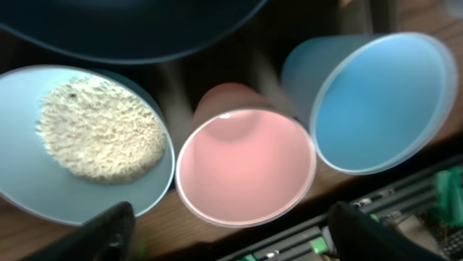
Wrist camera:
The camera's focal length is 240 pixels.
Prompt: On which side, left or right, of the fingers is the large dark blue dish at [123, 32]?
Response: left

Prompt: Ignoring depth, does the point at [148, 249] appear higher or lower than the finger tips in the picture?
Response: lower

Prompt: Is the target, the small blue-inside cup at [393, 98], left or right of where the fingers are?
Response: right

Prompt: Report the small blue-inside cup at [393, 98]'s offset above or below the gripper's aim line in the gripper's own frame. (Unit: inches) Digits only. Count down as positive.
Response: -1.0

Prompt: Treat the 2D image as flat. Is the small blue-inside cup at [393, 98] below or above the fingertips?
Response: above

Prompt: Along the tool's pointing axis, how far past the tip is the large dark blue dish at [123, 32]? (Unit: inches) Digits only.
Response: 3.6

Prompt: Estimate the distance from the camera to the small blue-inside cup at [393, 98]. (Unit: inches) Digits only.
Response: 5.9

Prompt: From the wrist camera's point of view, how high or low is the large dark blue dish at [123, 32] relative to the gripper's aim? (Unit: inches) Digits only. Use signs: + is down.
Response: -2.5

